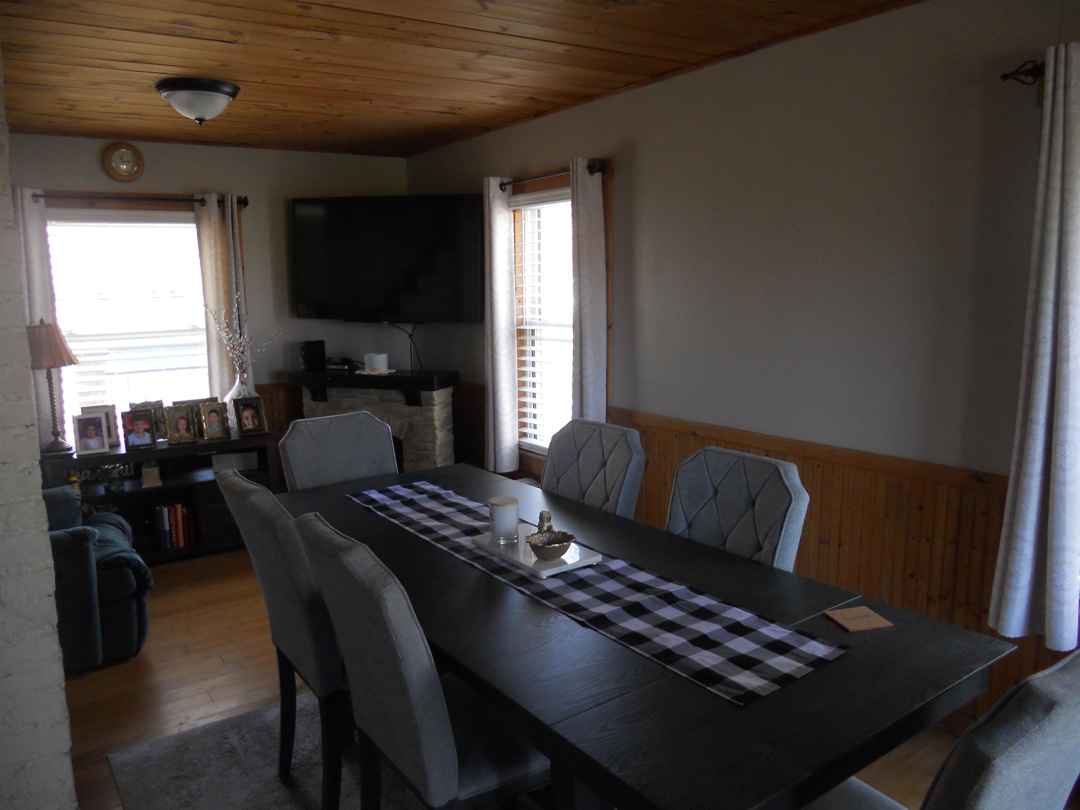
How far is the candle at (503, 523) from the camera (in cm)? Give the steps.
Edge pixels: (502, 496), (506, 543)
Actual span: about 13.2 cm
Span in the image = sqrt((506 - 502)^2 + (543 - 496)^2) = 47 px
Focal length: about 840 px
Depth = focal length * actual span / span in the image = 840 * 13.2 / 47 = 235.9 cm
